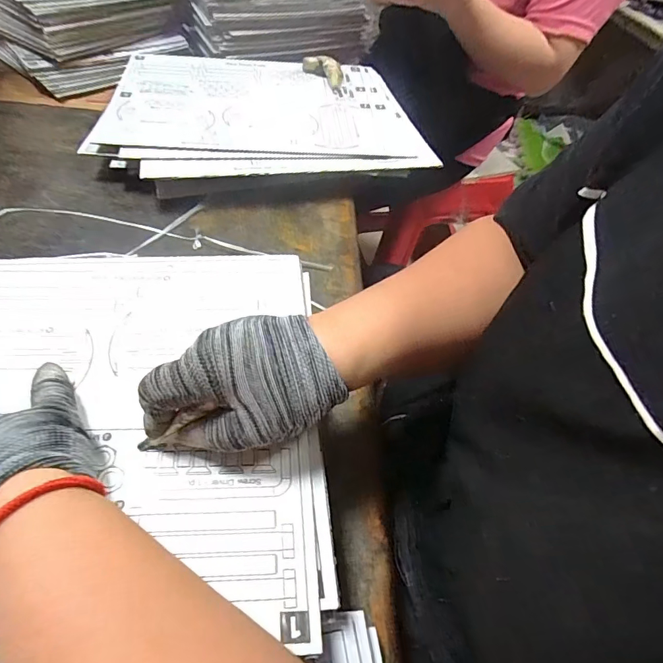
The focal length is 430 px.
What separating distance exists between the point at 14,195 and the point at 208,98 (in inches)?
11.82

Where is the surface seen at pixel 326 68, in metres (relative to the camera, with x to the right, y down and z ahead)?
(-0.013, -0.421, 0.702)

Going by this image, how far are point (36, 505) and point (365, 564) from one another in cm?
22.3

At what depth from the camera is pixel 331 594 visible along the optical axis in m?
0.230

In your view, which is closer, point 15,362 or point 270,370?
point 270,370

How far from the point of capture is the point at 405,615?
0.317 m

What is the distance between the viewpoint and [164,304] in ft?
1.094

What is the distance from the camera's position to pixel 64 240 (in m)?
0.467

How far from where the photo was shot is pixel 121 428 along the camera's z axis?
0.269 meters

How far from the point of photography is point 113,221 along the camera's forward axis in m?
0.504

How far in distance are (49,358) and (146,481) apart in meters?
0.125

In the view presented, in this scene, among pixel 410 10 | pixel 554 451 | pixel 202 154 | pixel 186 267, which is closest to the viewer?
pixel 554 451

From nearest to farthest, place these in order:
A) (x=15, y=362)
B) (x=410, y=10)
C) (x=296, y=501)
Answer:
1. (x=296, y=501)
2. (x=15, y=362)
3. (x=410, y=10)

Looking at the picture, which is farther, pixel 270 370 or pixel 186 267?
pixel 186 267

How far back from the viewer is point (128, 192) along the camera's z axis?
0.531 meters

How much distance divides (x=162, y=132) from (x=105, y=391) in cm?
40.7

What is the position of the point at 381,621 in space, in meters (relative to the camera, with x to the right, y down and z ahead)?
(0.032, 0.196, 0.287)

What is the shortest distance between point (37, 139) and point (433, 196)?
85.0 cm

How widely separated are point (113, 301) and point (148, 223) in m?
0.214

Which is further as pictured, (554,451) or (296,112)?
(296,112)

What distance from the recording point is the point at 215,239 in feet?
1.615

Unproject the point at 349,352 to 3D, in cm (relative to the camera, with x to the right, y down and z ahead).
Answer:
(0.9, 1.3, 25.3)

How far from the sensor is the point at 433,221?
45.03 inches
